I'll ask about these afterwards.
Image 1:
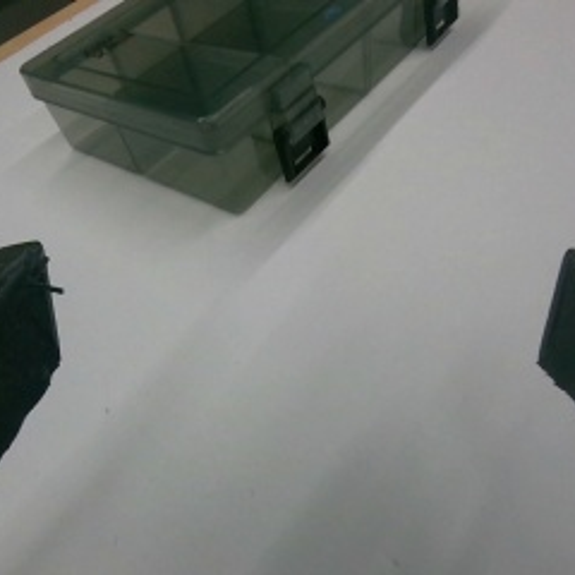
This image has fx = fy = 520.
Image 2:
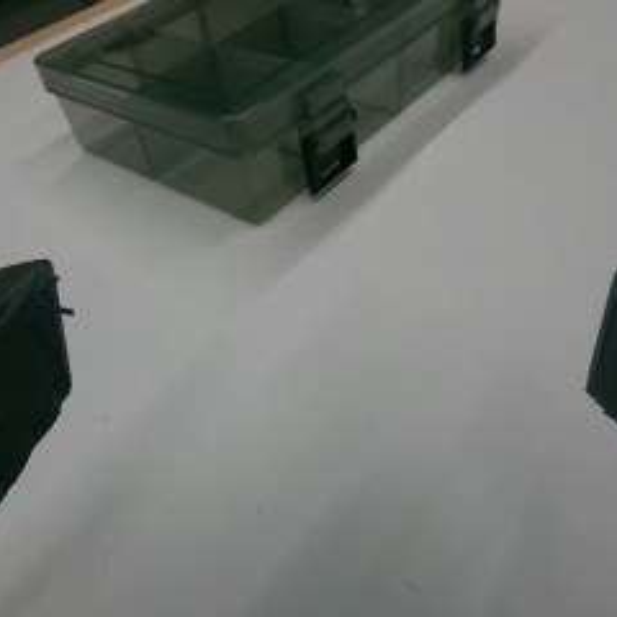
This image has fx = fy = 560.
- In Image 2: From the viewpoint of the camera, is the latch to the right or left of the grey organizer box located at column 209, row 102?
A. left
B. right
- B.
